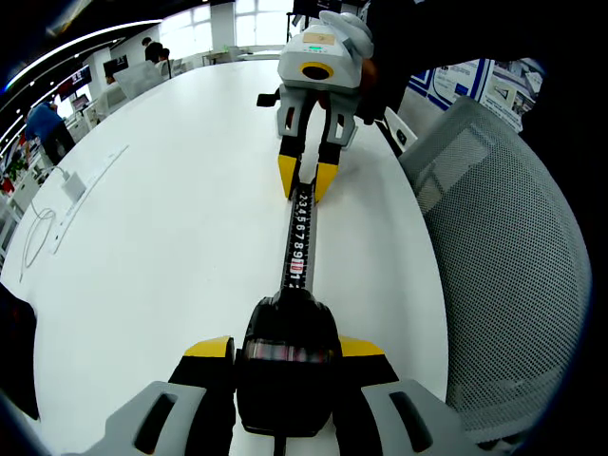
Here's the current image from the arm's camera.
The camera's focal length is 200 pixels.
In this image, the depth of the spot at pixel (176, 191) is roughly 23.4 cm.
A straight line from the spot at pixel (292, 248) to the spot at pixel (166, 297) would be 13.1 cm long.
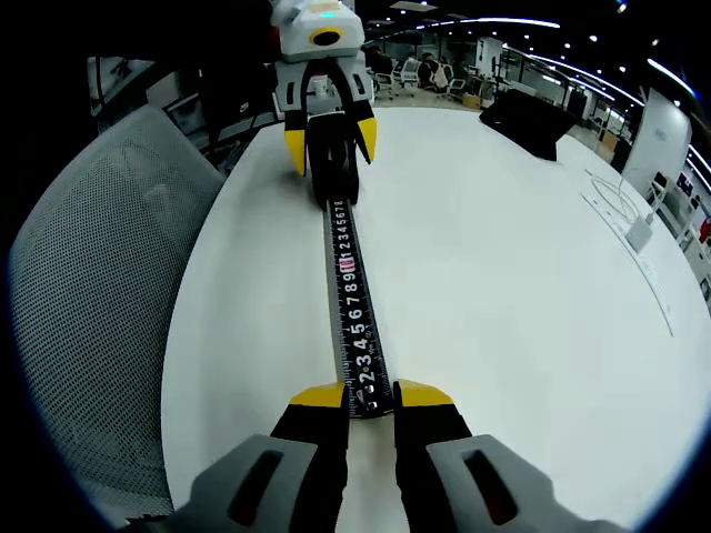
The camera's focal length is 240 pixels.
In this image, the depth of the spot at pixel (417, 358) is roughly 13.7 cm.
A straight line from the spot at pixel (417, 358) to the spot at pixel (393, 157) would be 27.0 cm long.
